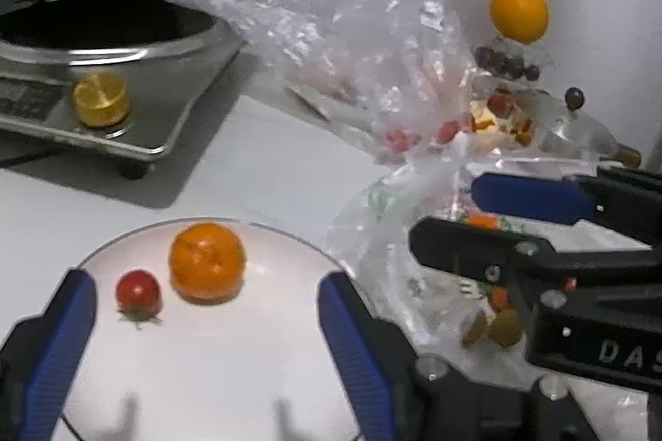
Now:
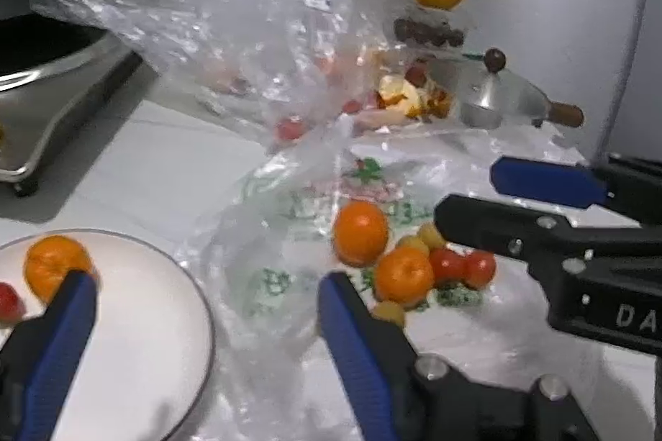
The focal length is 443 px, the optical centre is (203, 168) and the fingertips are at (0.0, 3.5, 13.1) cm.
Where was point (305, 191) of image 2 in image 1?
[425, 203]
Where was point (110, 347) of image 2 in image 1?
[251, 346]
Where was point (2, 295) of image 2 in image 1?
[144, 284]
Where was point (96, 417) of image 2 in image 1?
[237, 422]
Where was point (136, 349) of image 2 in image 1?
[283, 350]
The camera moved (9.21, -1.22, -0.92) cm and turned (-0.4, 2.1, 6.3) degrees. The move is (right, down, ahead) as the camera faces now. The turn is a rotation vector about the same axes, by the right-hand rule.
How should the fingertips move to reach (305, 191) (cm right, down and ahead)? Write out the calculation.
Same point in image 1: (425, 203)
Lens distortion: too large to triangulate
Estimated depth ≈ 34.7 cm
Right of the camera = (x − centre x) × depth / focal length = (305 − 203) × 34.7 / 443 = 8.0 cm
Down from the camera = (y − centre y) × depth / focal length = (191 − 168) × 34.7 / 443 = 1.8 cm
Offset = (right, down, depth) − fingertips = (8.0, 1.8, 34.7) − (0.0, 3.5, 13.1) = (8.0, -1.7, 21.6) cm
Would closing now pinch that exact spot? no
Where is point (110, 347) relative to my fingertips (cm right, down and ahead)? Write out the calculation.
Same point in image 1: (251, 346)
Lens distortion: too large to triangulate
Estimated depth ≈ 24.6 cm
Right of the camera ≈ -5.6 cm
Down from the camera ≈ 10.7 cm
Offset = (right, down, depth) − fingertips = (-5.6, 10.7, 24.6) − (0.0, 3.5, 13.1) = (-5.6, 7.2, 11.5) cm
Would closing now pinch that exact spot? no
